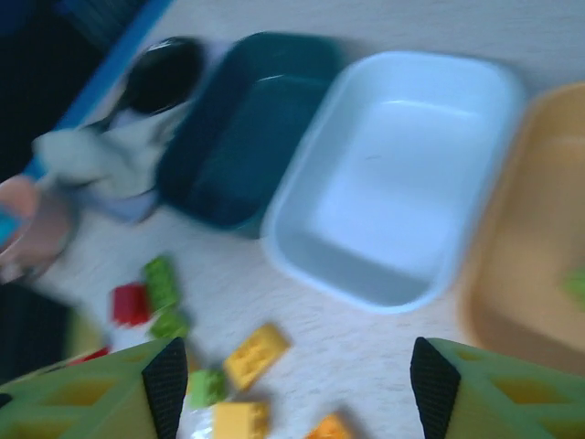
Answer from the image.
Input: If one arm comes in from the left edge of the photo and another from the right, which arm is nearer to the orange tray at (518, 313), right or left?
Output: right
Input: Should a hand pushing the small green brick at (207, 386) toward the gripper rest on its left side, camera's view?
Output: yes
Input: To centre the orange tray at (518, 313) in view, should the wrist camera pan left or right?
Output: right
